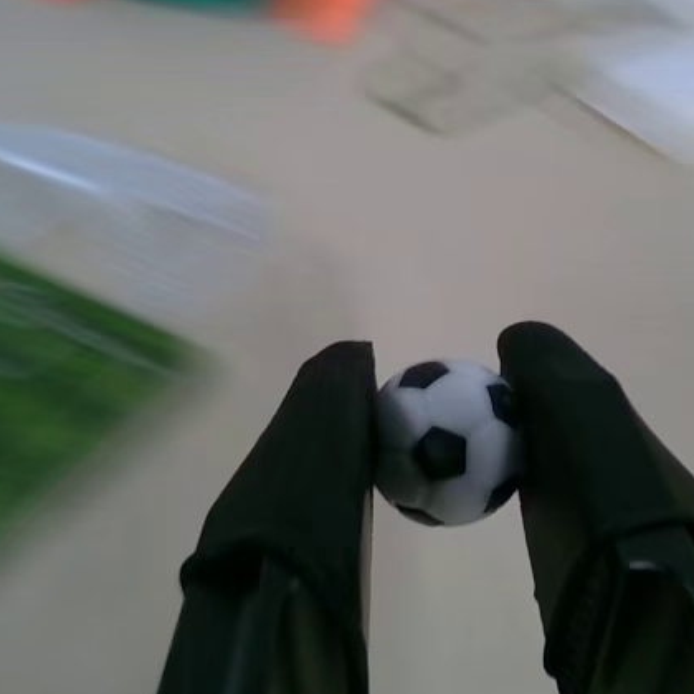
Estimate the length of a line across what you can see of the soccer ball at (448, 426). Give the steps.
Real size ≈ 2.0 cm
Endpoints: (448, 361), (448, 522)
Size in the image = 522 - 361 = 161 px
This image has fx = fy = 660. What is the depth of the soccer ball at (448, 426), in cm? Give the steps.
Depth = focal length * real size / size in the image = 660 * 2.0 / 161 = 8.2 cm
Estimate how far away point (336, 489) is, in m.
0.063
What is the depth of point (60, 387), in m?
0.223
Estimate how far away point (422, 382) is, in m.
0.082
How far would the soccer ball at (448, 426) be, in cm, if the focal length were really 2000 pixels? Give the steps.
Depth = focal length * real size / size in the image = 2000 * 2.0 / 161 = 24.8 cm
